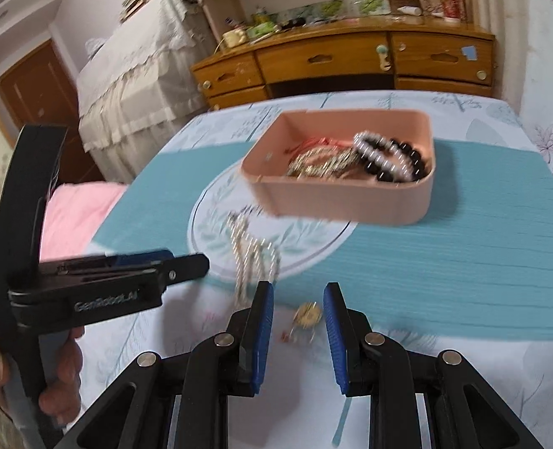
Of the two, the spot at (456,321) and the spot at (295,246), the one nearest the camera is the spot at (456,321).
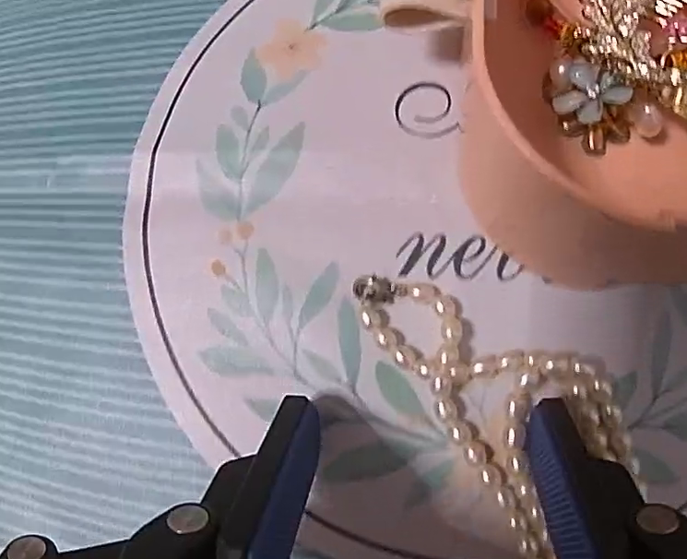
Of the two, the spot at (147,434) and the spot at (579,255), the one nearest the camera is the spot at (579,255).
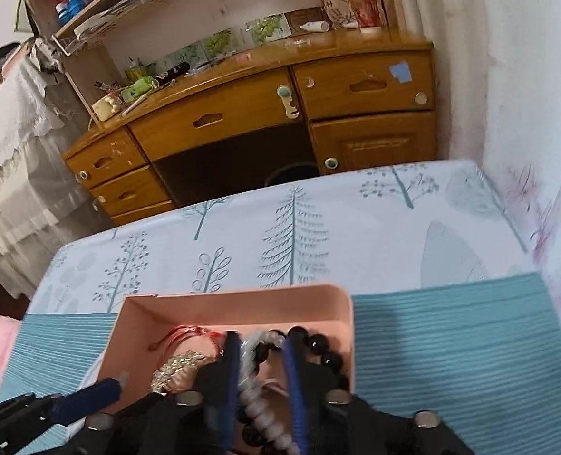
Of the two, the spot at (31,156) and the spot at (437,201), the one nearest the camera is the spot at (437,201).
